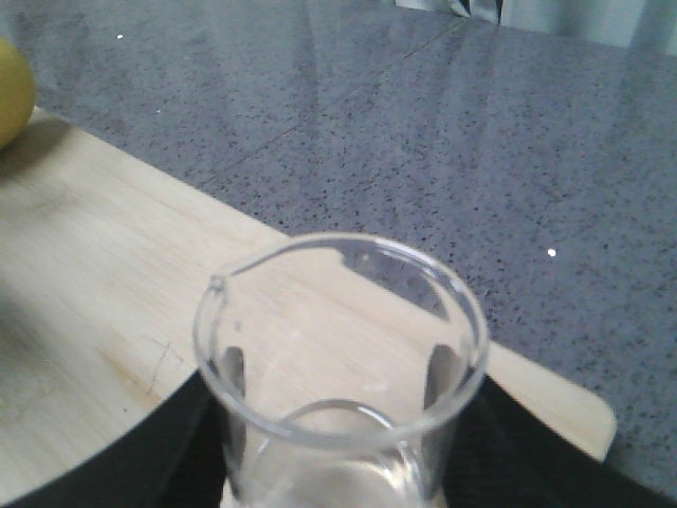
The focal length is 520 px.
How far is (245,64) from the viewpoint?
0.416 m

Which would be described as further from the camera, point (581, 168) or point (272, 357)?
point (581, 168)

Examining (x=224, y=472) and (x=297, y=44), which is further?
(x=297, y=44)

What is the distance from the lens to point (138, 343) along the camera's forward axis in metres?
0.181

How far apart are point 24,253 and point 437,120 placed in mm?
239

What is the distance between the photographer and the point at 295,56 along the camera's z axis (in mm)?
424

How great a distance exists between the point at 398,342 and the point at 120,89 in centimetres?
33.7

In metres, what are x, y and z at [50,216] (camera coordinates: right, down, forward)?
(-0.134, -0.012, 0.241)

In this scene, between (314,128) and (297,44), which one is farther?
(297,44)

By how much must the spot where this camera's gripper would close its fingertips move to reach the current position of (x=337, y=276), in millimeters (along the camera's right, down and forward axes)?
(-2, -23, 14)

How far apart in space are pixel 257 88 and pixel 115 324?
9.49 inches

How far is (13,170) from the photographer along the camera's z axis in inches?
10.71

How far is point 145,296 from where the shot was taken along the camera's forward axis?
0.650 ft

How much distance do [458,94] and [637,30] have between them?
17.4 cm

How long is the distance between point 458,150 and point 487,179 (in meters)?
0.032

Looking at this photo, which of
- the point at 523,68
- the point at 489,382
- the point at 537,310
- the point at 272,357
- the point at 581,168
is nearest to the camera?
the point at 489,382

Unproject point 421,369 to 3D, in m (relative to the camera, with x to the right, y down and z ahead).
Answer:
(0.022, 0.035, 0.143)

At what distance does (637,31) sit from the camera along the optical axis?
0.410 metres

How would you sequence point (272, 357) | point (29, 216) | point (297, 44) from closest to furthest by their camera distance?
point (272, 357)
point (29, 216)
point (297, 44)

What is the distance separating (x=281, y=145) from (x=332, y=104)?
61mm

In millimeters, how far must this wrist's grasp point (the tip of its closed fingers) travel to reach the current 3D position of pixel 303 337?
23

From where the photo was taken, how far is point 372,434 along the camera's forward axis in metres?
0.088

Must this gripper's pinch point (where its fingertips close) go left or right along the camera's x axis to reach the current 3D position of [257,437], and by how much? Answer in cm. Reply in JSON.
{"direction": "left", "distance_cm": 1.8}

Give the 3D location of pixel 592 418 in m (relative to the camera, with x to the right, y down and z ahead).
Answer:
(0.072, 0.051, 0.150)

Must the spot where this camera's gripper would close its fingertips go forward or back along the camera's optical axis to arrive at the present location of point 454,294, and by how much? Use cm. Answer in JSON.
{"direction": "forward", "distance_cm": 6.3}

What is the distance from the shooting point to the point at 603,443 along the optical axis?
0.475ft

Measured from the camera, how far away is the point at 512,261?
0.229 metres
